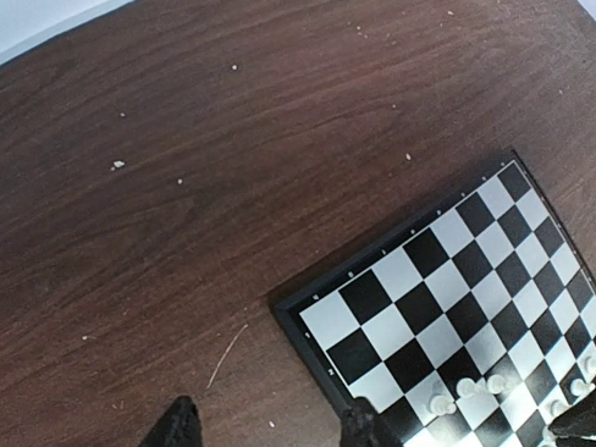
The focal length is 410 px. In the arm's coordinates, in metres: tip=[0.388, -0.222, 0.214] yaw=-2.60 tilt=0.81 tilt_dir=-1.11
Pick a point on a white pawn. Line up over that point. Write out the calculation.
White pawn: pixel (442, 404)
Going straight down, the gripper lands at: (247, 380)
Gap right in the picture ≈ 0.148 m
Gap up in the picture ≈ -0.026 m
Picture right, in the arm's axes = (cos(yaw), sin(yaw)) = (cos(-2.60), sin(-2.60)) = (-0.857, -0.516)
Picture up, in the arm's axes = (-sin(yaw), cos(yaw)) = (0.516, -0.857)
Move = gap right × picture right + gap up × picture up = 0.148 × (-0.857, -0.516) + (-0.026) × (0.516, -0.857) = (-0.140, -0.054) m
Target = tip + move = (0.388, -0.222) + (-0.140, -0.054) = (0.248, -0.276) m
Length of the move = √((-0.140)² + (-0.054)²) = 0.150 m
Lined up to begin with (within 0.02 m)? 0.150 ≥ 0.02, so no
